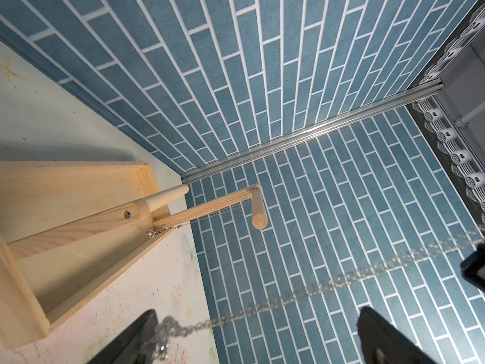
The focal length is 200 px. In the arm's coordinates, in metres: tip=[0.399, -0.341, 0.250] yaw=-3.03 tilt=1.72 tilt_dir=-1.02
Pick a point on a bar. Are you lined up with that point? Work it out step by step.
Bar: pixel (259, 208)
Where the gripper would land, going straight down: left of the picture
Error right in the picture ≈ -0.030 m, ignoring height (the point only appears right of the landing spot because of the viewpoint)
Error up in the picture ≈ 0.153 m
Picture right, in the arm's axes = (cos(yaw), sin(yaw)) = (cos(-3.03), sin(-3.03)) = (-0.994, -0.111)
Picture up, in the arm's axes = (-sin(yaw), cos(yaw)) = (0.111, -0.994)
Move = error right × picture right + error up × picture up = -0.030 × (-0.994, -0.111) + 0.153 × (0.111, -0.994) = (0.047, -0.149) m
Goal = tip + move = (0.399, -0.341) + (0.047, -0.149) = (0.446, -0.490) m
Length of the move = √(0.047² + (-0.149)²) = 0.156 m
Lined up (within 0.02 m)? 0.156 ≥ 0.02, so no
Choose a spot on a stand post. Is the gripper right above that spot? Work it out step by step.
Stand post: pixel (206, 207)
Where the gripper would land, going straight down: left of the picture
Error right in the picture ≈ -0.057 m, ignoring height (the point only appears right of the landing spot because of the viewpoint)
Error up in the picture ≈ 0.308 m
Picture right, in the arm's axes = (cos(yaw), sin(yaw)) = (cos(-3.03), sin(-3.03)) = (-0.994, -0.111)
Picture up, in the arm's axes = (-sin(yaw), cos(yaw)) = (0.111, -0.994)
Move = error right × picture right + error up × picture up = -0.057 × (-0.994, -0.111) + 0.308 × (0.111, -0.994) = (0.091, -0.300) m
Goal = tip + move = (0.399, -0.341) + (0.091, -0.300) = (0.490, -0.641) m
Length of the move = √(0.091² + (-0.300)²) = 0.313 m
Lined up (within 0.02 m)? 0.313 ≥ 0.02, so no
